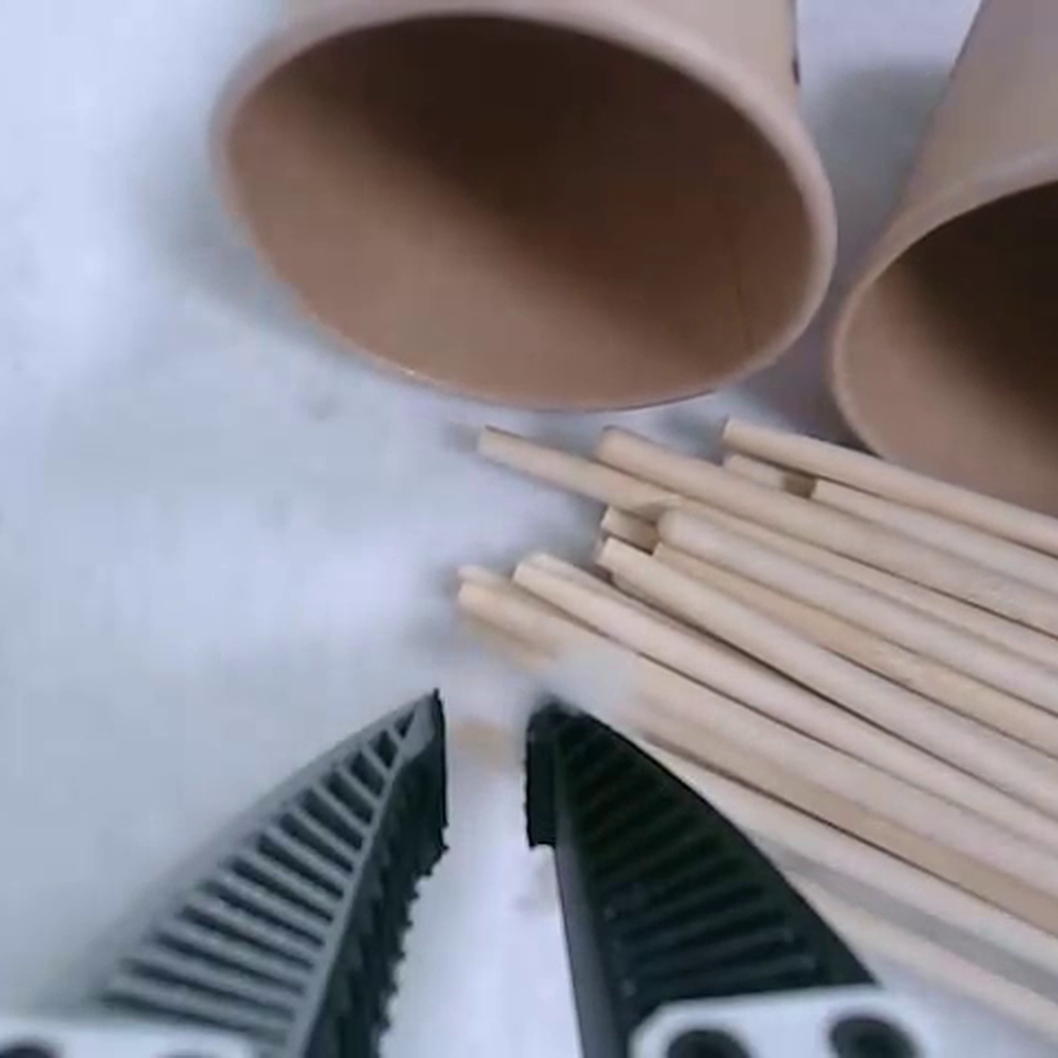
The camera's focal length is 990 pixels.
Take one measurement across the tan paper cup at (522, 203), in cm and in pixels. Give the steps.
True span ≈ 7.0 cm
Endpoints: (232, 203), (832, 203)
Span in pixels = 832 - 232 = 600 px
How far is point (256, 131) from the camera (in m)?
0.117
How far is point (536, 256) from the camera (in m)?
0.159
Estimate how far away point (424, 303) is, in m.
0.153
